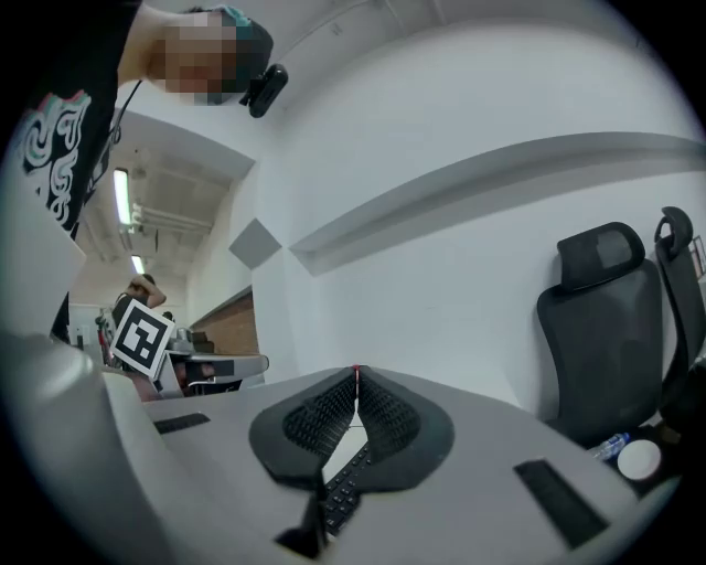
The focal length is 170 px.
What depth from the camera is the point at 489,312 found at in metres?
0.503

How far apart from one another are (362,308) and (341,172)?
0.670 m

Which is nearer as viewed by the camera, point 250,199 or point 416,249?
point 416,249

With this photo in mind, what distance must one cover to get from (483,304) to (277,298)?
969mm

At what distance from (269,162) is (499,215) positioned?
1348 mm

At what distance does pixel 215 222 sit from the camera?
2412mm

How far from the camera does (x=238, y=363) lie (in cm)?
16.8

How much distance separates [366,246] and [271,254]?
57.1 centimetres

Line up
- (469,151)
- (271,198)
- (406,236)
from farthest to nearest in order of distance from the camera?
(271,198), (406,236), (469,151)

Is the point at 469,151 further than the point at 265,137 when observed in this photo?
No

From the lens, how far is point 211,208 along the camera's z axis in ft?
8.451

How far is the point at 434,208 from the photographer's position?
2.104 feet

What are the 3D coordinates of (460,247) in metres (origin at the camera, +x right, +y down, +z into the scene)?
(0.414, -0.132, 0.578)

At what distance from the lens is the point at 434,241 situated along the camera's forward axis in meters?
0.636

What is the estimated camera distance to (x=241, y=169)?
97.9 cm

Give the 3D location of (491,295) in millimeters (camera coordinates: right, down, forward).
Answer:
(499, 49, 505)

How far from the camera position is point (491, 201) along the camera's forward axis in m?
0.512
